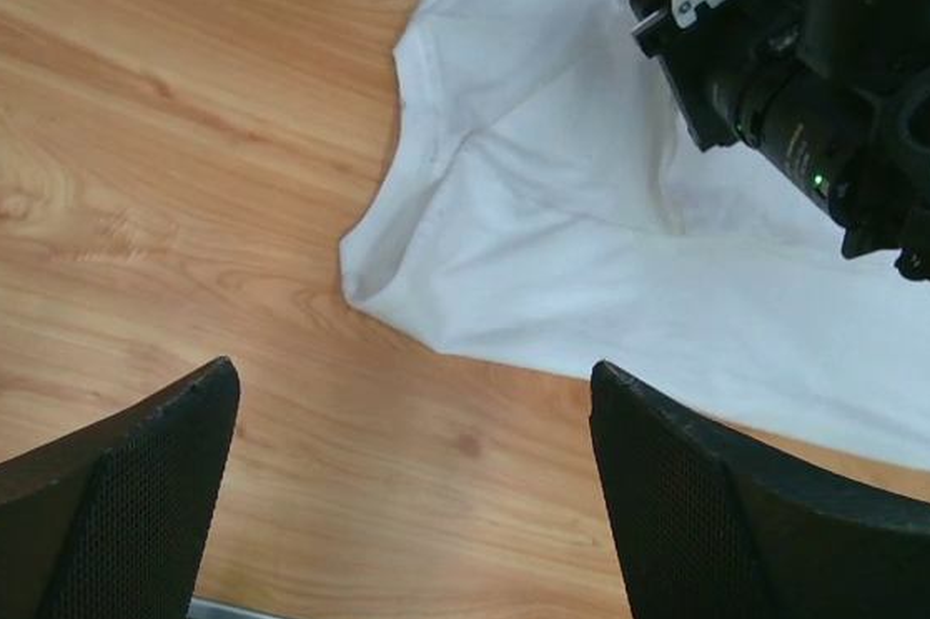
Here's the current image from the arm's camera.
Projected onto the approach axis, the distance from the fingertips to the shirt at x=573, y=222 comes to 22.2 cm.
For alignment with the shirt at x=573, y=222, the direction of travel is right.
